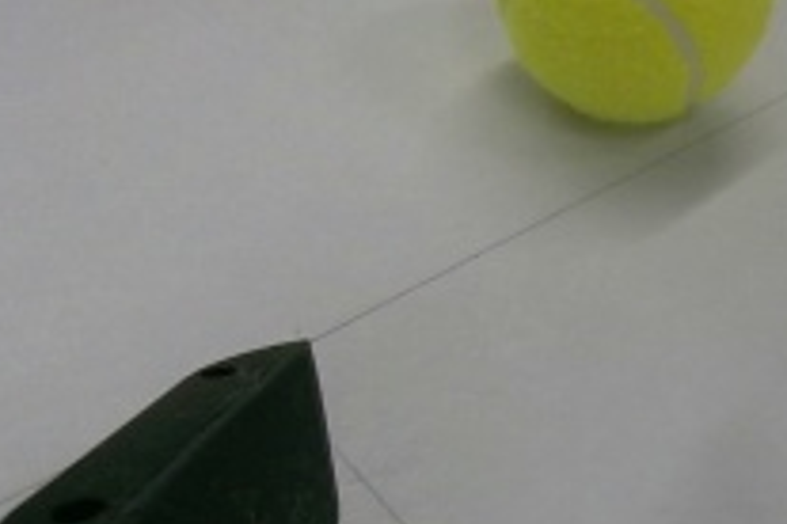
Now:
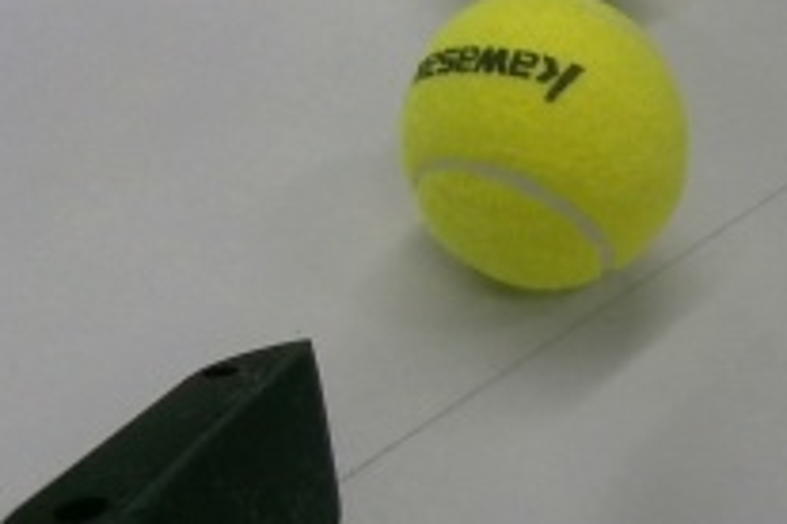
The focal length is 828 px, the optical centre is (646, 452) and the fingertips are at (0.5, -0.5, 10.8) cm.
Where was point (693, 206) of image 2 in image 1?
[768, 68]
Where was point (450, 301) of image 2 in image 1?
[532, 132]
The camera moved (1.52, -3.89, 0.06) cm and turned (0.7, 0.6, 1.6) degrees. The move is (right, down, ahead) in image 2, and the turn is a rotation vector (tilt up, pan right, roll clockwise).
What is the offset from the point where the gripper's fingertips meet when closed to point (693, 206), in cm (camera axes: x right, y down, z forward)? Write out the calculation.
Match in image 1: (768, 68)
Lens distortion: small
Corrected for the turn = (768, 68) rotated by (-0.7, -0.6, -1.6) degrees = (748, 78)
Disparity in y = 78 - 206 = -128 px
Pixels from centre = 78 - 452 = -374 px
Depth = (focal length · move down - pixels from centre · move ahead) / disparity = (828 · (-3.89) - (-374) · 0.06) / (-128) = (-3220.92 - (-22.44)) / (-128) = -3198.48 / (-128) = 25.0 cm
Right of the camera = (x - centre x) · depth / focal length = (693 - 646) · 25.0 / 828 = 1.4 cm
Down from the camera = (y - centre y) · depth / focal length = (206 - 452) · 25.0 / 828 = -7.4 cm
From the fingertips = (right, down, depth) - fingertips = (1.4, -7.4, 25.0) - (0.5, -0.5, 10.8) = (0.9, -6.9, 14.2) cm
If I closed now, would that point be between the fingertips? no
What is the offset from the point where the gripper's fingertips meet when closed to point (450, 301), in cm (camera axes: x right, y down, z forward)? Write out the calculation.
Match in image 1: (532, 132)
Lens distortion: small
Corrected for the turn = (532, 132) rotated by (-0.7, -0.6, -1.6) degrees = (515, 146)
Disparity in y = 146 - 301 = -155 px
Pixels from centre = 146 - 452 = -306 px
Depth = (focal length · move down - pixels from centre · move ahead) / disparity = (828 · (-3.89) - (-306) · 0.06) / (-155) = (-3220.92 - (-18.36)) / (-155) = -3202.56 / (-155) = 20.7 cm
Right of the camera = (x - centre x) · depth / focal length = (450 - 646) · 20.7 / 828 = -4.9 cm
Down from the camera = (y - centre y) · depth / focal length = (301 - 452) · 20.7 / 828 = -3.8 cm
From the fingertips = (right, down, depth) - fingertips = (-4.9, -3.8, 20.7) - (0.5, -0.5, 10.8) = (-5.4, -3.3, 9.9) cm
If I closed now, would that point be between the fingertips? no
